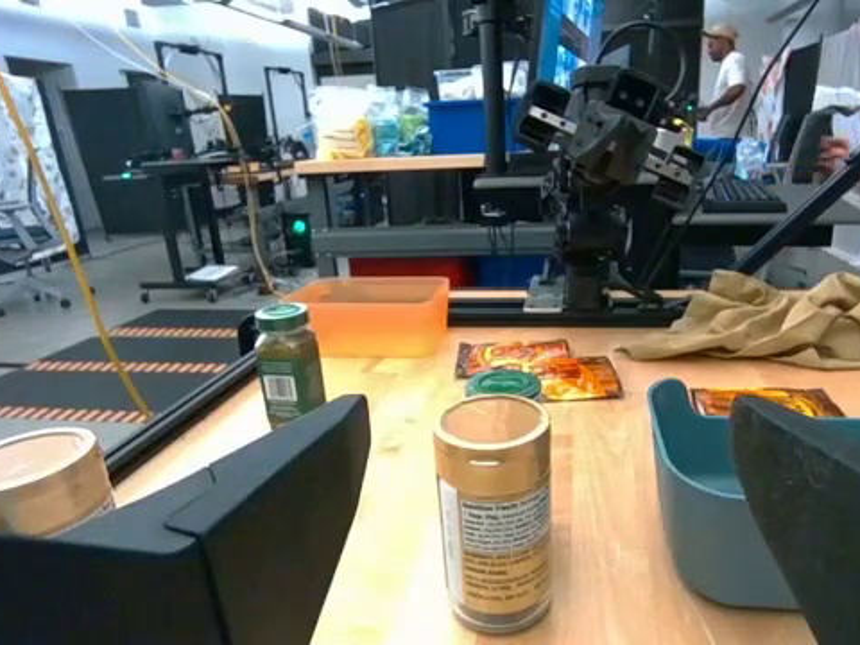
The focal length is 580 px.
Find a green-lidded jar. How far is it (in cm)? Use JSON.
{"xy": [289, 369], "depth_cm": 49.9}
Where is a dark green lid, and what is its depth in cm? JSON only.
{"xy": [282, 316], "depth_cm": 49.1}
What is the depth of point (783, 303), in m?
0.653
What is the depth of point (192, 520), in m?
0.061
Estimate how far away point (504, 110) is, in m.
1.332
